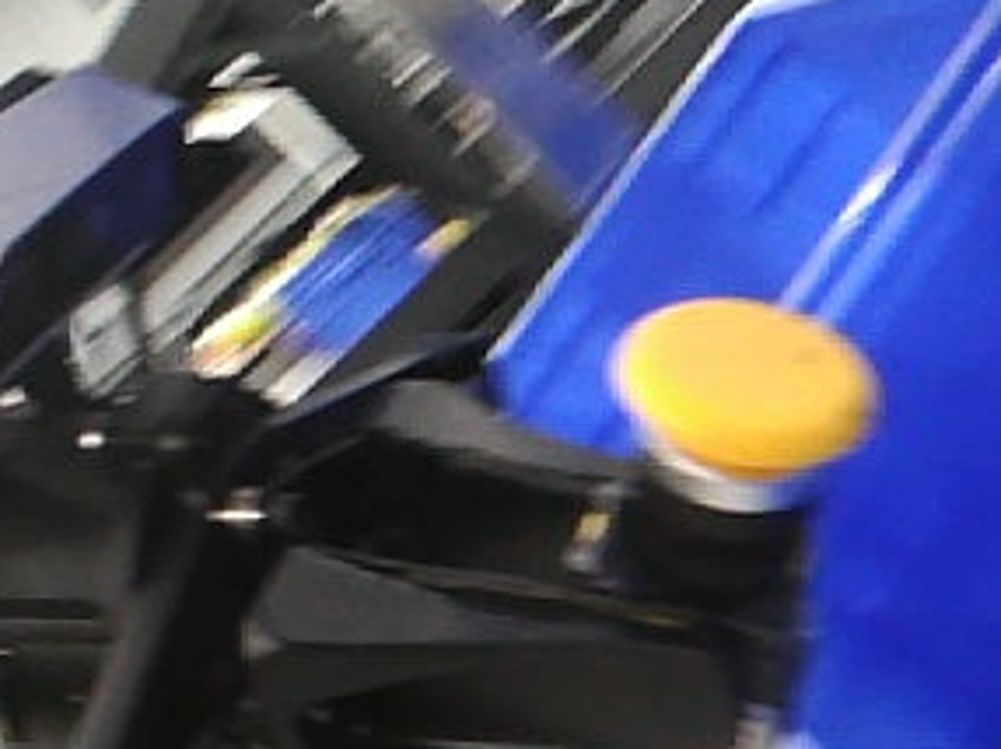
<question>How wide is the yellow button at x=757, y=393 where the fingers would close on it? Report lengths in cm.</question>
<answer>4</answer>
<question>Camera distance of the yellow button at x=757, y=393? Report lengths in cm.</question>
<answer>25</answer>
